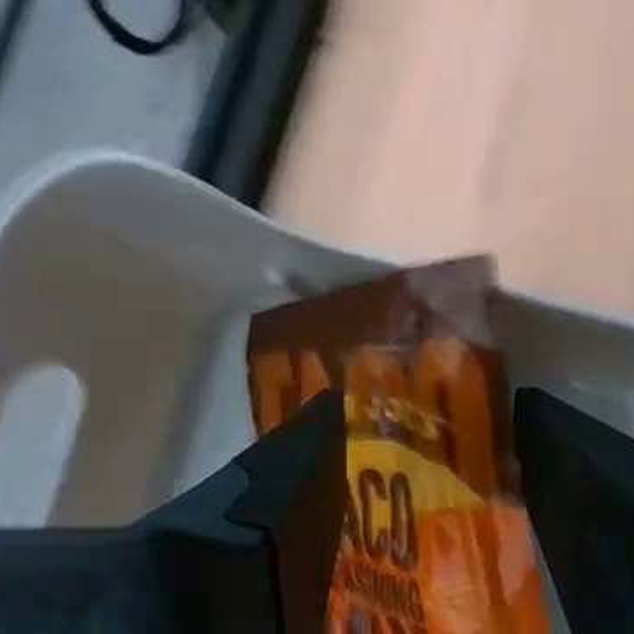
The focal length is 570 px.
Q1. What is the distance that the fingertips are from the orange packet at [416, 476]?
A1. 1.1 cm

